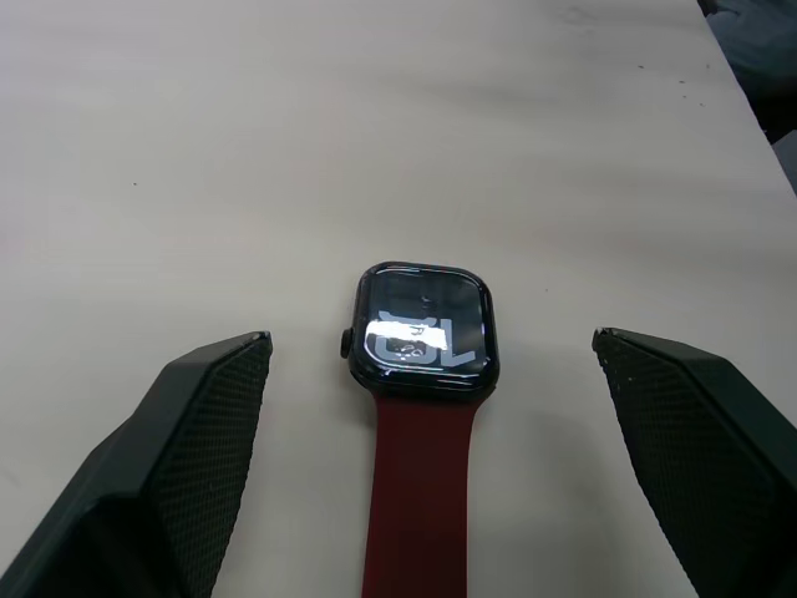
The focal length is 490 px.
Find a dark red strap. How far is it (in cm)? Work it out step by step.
Location: (416, 555)
Endpoints: (372, 497), (466, 503)
Size in the image = √((466 − 372)² + (503 − 497)²) = 94 px
Physical size ≈ 1.9 cm
Distance = focal length × physical size ÷ size in the image = 490 × 1.9 ÷ 94 = 9.9 cm
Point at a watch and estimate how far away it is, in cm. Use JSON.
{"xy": [419, 345], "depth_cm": 11.1}
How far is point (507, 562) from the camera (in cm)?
9.9
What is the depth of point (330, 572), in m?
0.096
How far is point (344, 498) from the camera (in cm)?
10.5
